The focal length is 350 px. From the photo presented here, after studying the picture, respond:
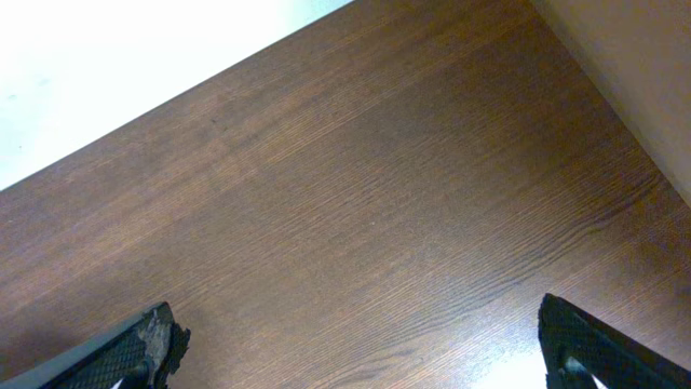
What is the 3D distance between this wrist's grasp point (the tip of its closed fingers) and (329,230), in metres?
0.328

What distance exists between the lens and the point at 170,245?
16.67 inches

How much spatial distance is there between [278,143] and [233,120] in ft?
0.218

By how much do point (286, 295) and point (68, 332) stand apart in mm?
260

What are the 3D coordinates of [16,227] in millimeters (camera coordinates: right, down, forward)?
(-405, 42, 432)

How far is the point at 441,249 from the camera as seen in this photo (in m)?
0.416

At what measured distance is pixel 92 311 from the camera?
41.1 centimetres

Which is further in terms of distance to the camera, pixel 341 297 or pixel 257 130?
pixel 257 130

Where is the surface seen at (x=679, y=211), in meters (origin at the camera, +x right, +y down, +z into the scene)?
(0.407, 0.022, 0.419)

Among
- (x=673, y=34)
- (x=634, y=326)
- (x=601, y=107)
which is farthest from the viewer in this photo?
(x=601, y=107)

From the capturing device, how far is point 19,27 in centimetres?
29.0

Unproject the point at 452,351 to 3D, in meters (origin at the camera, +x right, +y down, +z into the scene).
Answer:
(0.125, 0.179, 0.395)

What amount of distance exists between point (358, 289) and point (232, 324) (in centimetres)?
15.2

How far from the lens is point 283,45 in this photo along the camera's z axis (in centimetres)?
47.0

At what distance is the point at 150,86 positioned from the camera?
1.394ft

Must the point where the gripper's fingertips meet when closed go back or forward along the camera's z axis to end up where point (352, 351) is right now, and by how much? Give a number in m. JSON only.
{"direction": "forward", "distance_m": 0.302}

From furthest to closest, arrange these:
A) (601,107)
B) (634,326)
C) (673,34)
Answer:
(601,107)
(634,326)
(673,34)

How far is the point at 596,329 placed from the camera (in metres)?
0.074

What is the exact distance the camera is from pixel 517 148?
0.437 metres

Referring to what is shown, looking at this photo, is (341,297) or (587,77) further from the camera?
(587,77)

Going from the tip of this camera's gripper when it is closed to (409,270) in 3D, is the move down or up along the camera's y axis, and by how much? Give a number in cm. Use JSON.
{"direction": "down", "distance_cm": 5.6}

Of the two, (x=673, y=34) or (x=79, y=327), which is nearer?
(x=673, y=34)

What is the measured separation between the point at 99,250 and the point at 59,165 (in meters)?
0.126

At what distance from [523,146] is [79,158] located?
0.566 m

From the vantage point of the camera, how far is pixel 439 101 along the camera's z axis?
45.1 centimetres

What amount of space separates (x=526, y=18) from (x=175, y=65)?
0.460m

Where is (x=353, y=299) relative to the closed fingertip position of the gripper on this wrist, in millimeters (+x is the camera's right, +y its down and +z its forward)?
(13, 89, 312)
